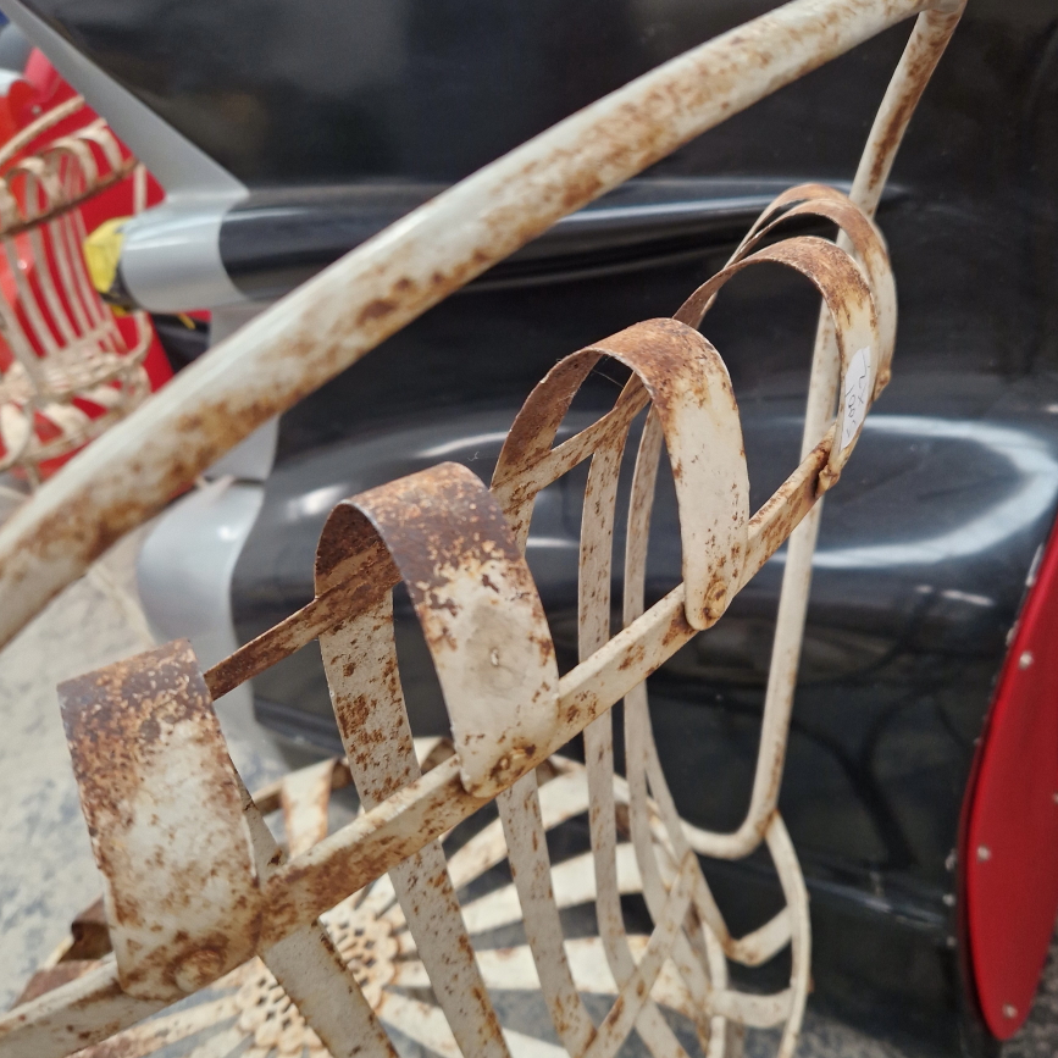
[request] camera to the white sticker label at column 854, row 395 distance pls
Options: 18.8 cm | 39.2 cm | 9.0 cm | 81.7 cm
[reply] 39.2 cm
[request] Estimate depth: the curved metal loop at column 461, row 611.
Options: 46.3 cm | 28.9 cm | 119.0 cm | 74.2 cm
[reply] 28.9 cm
[request] Point column 220, row 524 vs point column 386, row 287: how much deeper into the scene is the first?
Options: 38.9 cm | 70.1 cm
[reply] 70.1 cm
[request] What's the camera's distance to the flat iron strap at column 164, row 823?
Options: 27.5 cm | 53.4 cm
[reply] 27.5 cm
[request] What's the distance from my viewpoint to point column 637, row 34?
Options: 114.5 cm | 47.2 cm | 73.5 cm
[reply] 73.5 cm
[request] Does point column 140, row 729 sit beyond the 10 cm mark from the camera?
Options: No | Yes
[reply] Yes
[request] Now find how far the white sticker label at column 854, row 395 is from the curved metal loop at column 461, row 611.
Options: 16.3 cm | 9.3 cm
[reply] 16.3 cm
